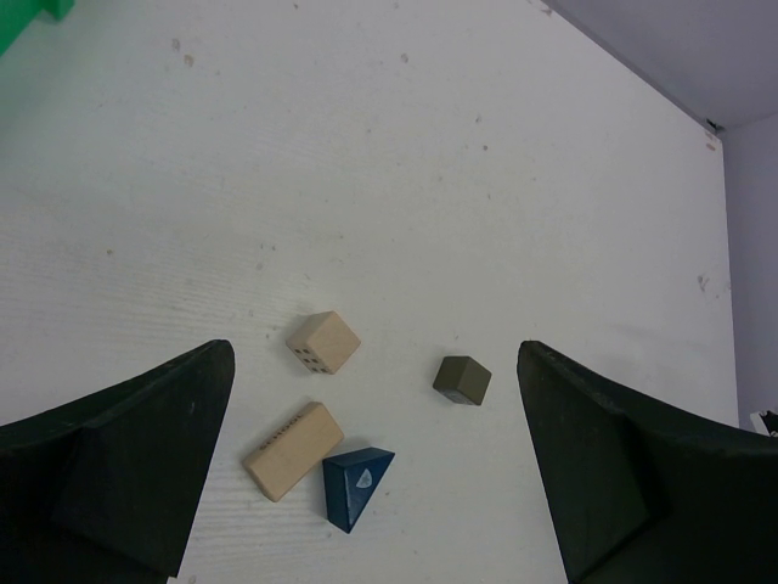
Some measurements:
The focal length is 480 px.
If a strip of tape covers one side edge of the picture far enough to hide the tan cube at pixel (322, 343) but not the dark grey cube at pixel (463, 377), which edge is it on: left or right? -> left
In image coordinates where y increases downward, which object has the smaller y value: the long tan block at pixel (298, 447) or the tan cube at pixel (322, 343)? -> the tan cube
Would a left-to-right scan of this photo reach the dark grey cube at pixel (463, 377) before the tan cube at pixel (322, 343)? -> no
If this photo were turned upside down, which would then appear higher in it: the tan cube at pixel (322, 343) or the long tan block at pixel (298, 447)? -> the long tan block
